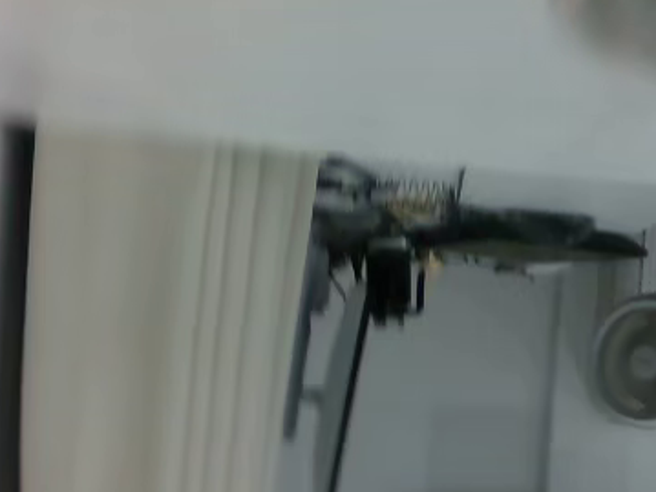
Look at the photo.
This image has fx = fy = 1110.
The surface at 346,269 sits 225.2 cm from the camera.
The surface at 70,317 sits 73.1 cm from the camera.
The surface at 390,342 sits 352.3 cm from the camera.
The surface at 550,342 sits 347.4 cm from the camera.
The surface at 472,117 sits 61.2 cm from the camera.
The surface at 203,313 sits 74.9 cm from the camera.
